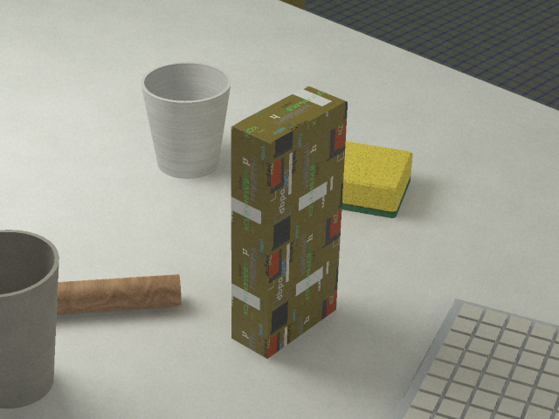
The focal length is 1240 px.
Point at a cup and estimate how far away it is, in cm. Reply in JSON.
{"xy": [186, 123], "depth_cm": 110.7}
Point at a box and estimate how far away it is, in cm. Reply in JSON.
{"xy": [286, 218], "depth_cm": 87.8}
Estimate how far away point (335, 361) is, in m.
0.93
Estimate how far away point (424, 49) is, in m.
3.48
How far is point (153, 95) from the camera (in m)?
1.10
